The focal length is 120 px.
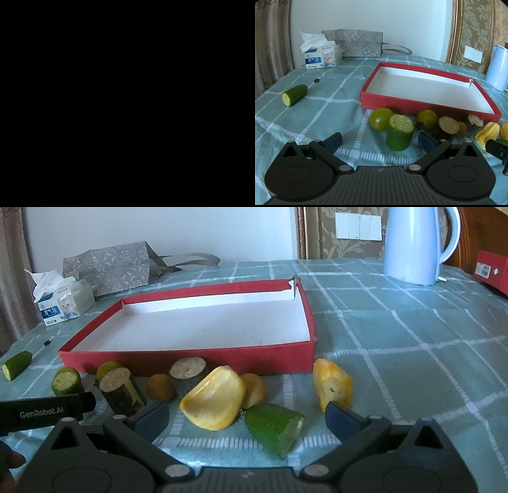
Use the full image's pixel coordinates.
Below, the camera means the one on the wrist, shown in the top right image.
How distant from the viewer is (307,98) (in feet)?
0.755

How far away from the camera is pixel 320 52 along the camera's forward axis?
14.01 inches

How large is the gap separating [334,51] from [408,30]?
0.551m

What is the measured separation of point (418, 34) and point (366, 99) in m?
0.714

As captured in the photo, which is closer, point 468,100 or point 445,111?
point 445,111

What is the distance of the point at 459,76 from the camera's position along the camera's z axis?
31.6 centimetres

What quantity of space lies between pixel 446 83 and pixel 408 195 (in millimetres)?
362

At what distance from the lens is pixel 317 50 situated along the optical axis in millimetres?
354

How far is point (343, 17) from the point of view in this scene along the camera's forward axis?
2.065 feet

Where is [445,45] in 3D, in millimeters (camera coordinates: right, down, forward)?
(433, -404, 632)

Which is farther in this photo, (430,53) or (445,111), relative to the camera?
(430,53)

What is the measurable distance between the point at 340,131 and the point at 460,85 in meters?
0.372

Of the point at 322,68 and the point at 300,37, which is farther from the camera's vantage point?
the point at 300,37

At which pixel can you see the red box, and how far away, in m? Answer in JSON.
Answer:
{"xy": [413, 105], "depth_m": 0.183}

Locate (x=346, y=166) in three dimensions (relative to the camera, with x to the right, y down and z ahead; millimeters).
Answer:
(-20, 37, 62)

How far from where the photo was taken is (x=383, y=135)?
0.165 m

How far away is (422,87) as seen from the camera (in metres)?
0.287

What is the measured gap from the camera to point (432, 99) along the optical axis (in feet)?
0.805
